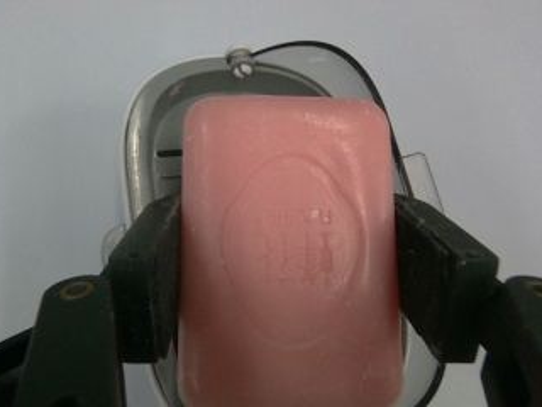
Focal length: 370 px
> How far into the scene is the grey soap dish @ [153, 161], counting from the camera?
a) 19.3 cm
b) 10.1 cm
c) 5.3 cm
b
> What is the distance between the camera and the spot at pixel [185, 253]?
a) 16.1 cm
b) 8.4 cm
b
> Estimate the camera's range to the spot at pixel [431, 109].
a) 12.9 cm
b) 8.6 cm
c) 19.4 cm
c
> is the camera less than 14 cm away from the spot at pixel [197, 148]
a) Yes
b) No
a
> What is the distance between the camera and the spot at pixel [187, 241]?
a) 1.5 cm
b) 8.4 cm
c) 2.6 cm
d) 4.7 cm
b
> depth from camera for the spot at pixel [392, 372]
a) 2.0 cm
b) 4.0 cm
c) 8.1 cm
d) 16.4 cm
c
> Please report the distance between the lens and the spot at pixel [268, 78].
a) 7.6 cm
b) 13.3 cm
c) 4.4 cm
b
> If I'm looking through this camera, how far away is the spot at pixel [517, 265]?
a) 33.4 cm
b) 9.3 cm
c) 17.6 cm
c
